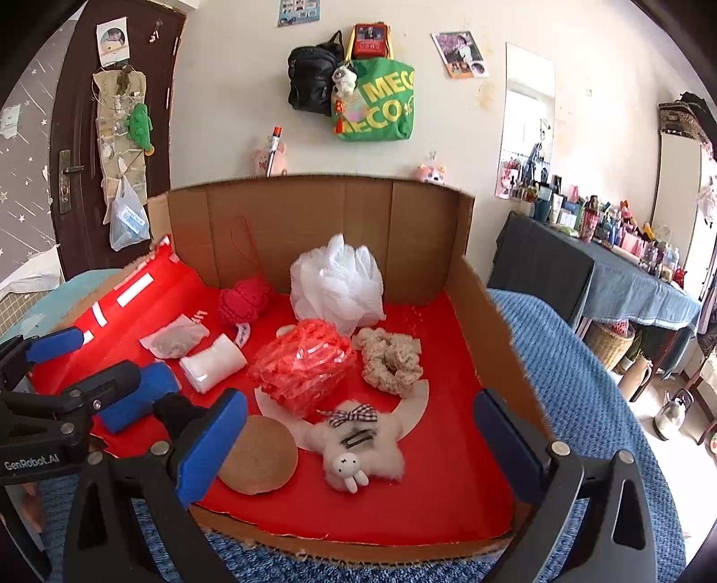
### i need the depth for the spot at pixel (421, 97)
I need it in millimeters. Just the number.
920

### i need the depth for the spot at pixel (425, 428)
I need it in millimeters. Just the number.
171

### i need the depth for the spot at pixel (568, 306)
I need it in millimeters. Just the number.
688

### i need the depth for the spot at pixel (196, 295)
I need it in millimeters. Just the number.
299

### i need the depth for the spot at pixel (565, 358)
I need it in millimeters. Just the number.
238

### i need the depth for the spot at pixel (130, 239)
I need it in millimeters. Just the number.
856

